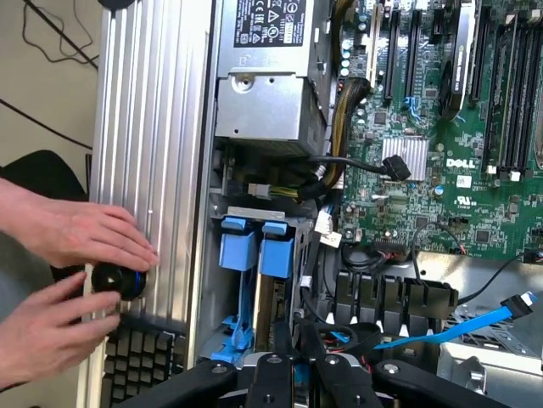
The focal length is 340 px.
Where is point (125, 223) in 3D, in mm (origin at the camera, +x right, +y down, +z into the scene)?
(-184, 20, 420)

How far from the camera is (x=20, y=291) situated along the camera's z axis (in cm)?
50.9

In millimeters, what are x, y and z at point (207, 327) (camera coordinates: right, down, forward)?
(-53, 101, 280)

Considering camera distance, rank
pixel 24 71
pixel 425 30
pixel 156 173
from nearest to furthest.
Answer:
pixel 425 30 < pixel 156 173 < pixel 24 71

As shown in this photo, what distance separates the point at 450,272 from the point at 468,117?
162mm

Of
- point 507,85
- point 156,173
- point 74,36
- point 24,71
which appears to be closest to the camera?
point 507,85

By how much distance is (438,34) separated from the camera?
0.333 metres

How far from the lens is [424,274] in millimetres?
361

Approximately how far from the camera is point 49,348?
35.1 cm

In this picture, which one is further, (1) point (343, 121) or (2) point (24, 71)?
(2) point (24, 71)

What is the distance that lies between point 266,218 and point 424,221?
7.55 inches

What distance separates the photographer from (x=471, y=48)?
0.270 m

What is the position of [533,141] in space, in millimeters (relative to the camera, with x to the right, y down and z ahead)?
(255, -64, 320)

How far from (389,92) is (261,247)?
221 millimetres

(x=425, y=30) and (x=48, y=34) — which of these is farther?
(x=48, y=34)

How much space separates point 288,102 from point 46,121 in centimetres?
180.5

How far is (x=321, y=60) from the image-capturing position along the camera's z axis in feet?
0.962

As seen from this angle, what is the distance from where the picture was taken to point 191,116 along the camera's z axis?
440 mm

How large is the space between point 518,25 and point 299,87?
24.5 cm

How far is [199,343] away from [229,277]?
67mm

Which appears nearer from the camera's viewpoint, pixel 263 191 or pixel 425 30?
pixel 263 191

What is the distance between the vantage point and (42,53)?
1.621 meters

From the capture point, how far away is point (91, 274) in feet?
1.379
